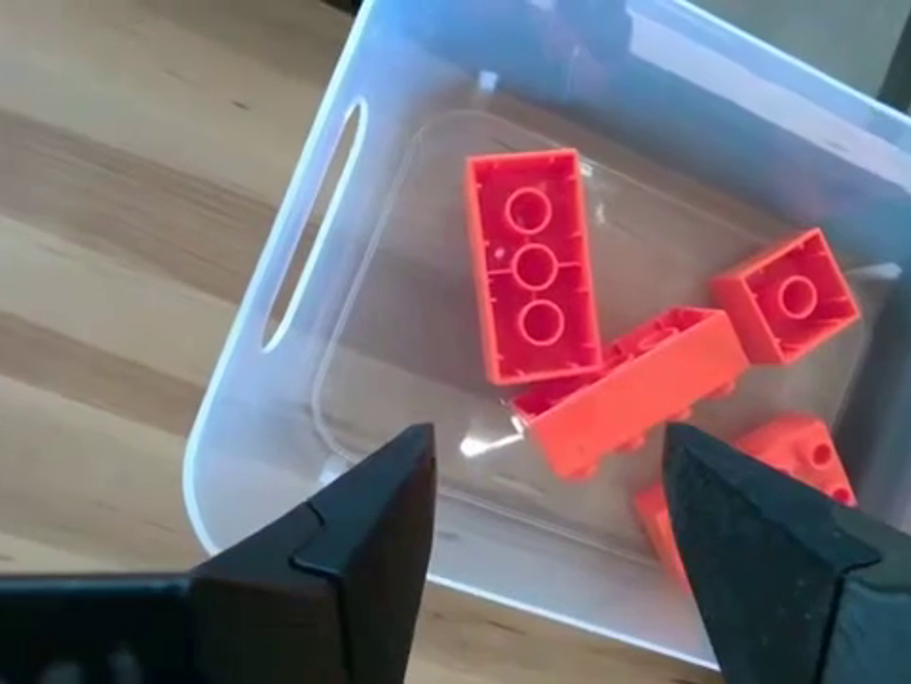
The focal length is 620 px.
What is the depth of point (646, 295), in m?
0.209
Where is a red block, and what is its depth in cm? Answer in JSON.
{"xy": [543, 344], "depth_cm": 17.5}
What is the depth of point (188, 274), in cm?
18.9
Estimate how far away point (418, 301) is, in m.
0.200
